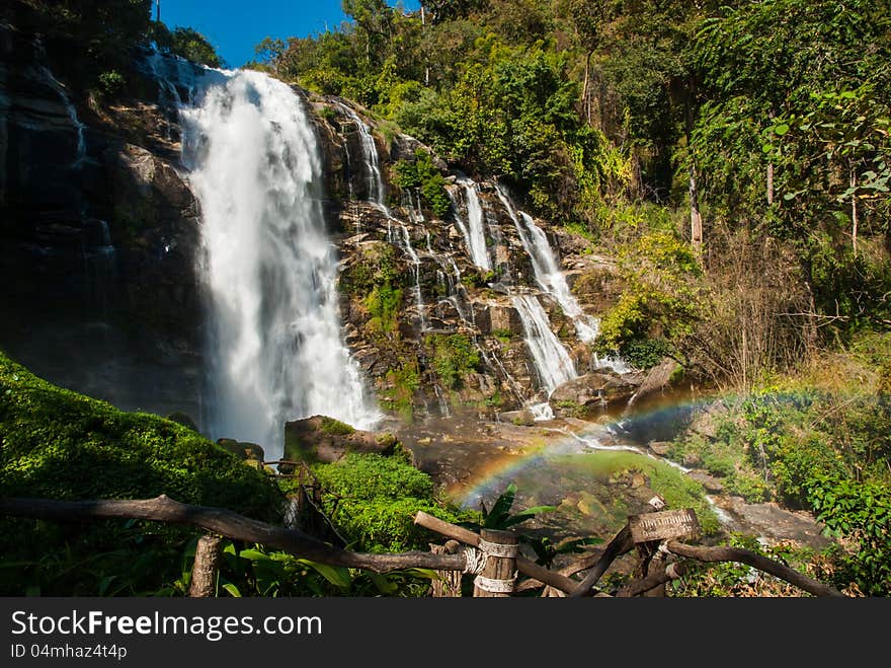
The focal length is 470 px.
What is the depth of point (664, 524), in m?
2.152
